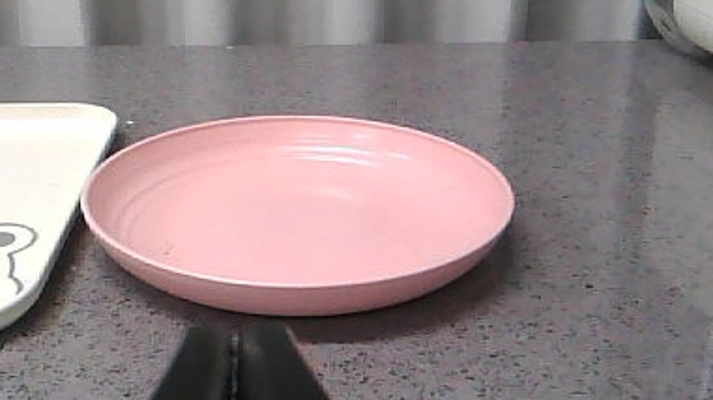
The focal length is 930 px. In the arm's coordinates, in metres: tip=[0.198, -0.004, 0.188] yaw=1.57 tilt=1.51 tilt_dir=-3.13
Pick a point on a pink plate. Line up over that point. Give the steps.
Pink plate: pixel (300, 206)
Where the gripper would land: below the picture
Error right in the picture: about 0.029 m
Error up in the picture: about 0.307 m
Picture right, in the arm's axes = (cos(yaw), sin(yaw)) = (cos(1.57), sin(1.57)) = (0.001, 1.000)
Picture up, in the arm's axes = (-sin(yaw), cos(yaw)) = (-1.000, 0.001)
Move = error right * picture right + error up * picture up = 0.029 * (0.001, 1.000) + 0.307 * (-1.000, 0.001) = (-0.307, 0.029) m
New position = tip + move = (0.198, -0.004) + (-0.307, 0.029) = (-0.109, 0.025) m
Distance to move = sqrt((-0.307)^2 + 0.029^2) = 0.308 m
Lined up before moving (within 0.02 m)? 0.308 >= 0.02, so no
